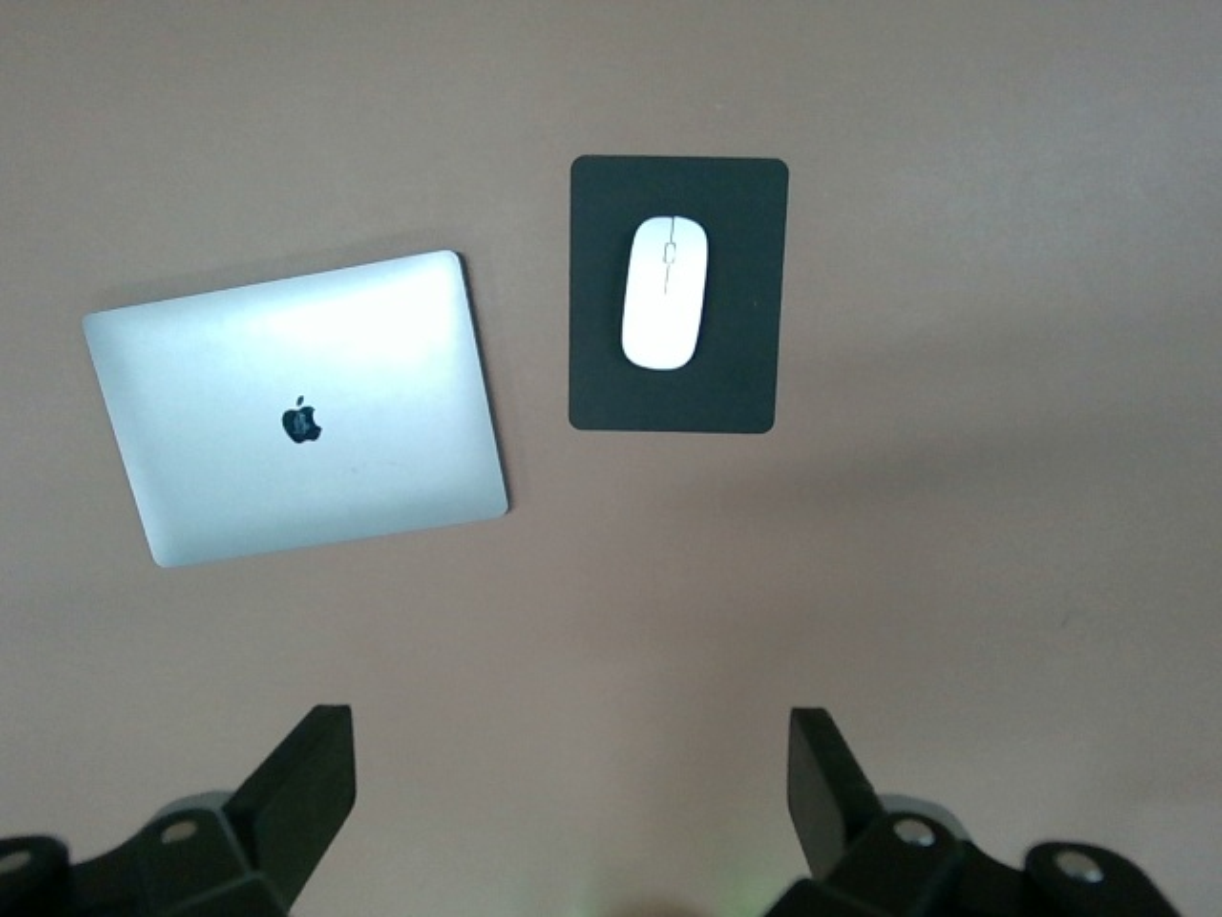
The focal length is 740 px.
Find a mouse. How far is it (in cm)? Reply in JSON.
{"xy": [669, 262], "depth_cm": 54.7}
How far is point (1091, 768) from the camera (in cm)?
65.5
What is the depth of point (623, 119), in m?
0.549
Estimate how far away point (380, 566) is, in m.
0.623
